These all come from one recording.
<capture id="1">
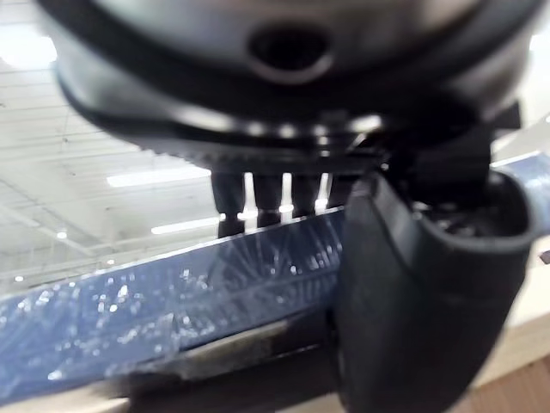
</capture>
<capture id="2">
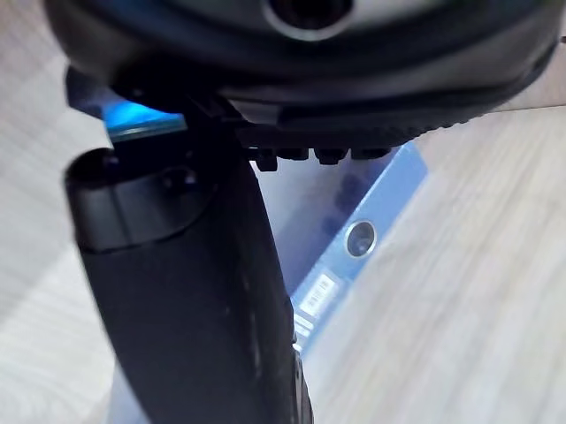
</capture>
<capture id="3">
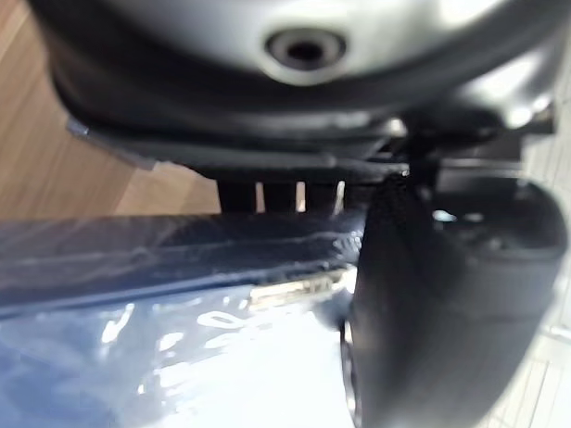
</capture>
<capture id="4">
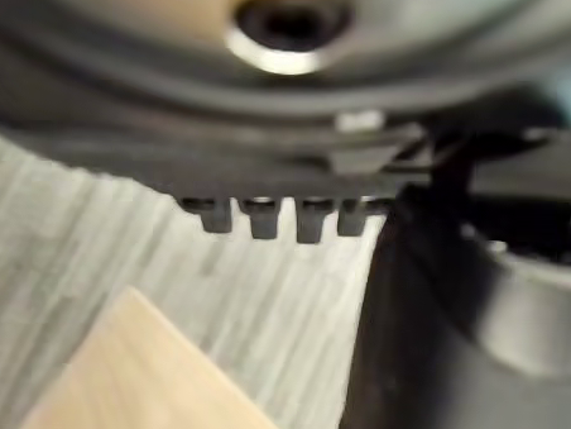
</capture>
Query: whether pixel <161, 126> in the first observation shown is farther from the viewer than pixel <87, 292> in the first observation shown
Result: no
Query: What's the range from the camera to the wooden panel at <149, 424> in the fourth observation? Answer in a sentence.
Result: The picture puts the wooden panel at <149, 424> in the fourth observation at a depth of 36.3 cm.
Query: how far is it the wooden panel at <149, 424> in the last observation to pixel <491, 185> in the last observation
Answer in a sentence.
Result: The distance of the wooden panel at <149, 424> in the last observation from pixel <491, 185> in the last observation is about 41.1 cm.
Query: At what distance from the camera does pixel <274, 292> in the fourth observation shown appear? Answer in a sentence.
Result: The camera is separated from pixel <274, 292> in the fourth observation shown by 87.5 cm.
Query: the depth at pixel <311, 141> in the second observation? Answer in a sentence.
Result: The range from the camera to pixel <311, 141> in the second observation is 6.8 cm.
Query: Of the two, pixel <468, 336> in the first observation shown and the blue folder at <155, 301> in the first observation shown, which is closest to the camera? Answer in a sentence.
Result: From the camera's viewpoint, the closer of pixel <468, 336> in the first observation shown and the blue folder at <155, 301> in the first observation shown is pixel <468, 336> in the first observation shown.
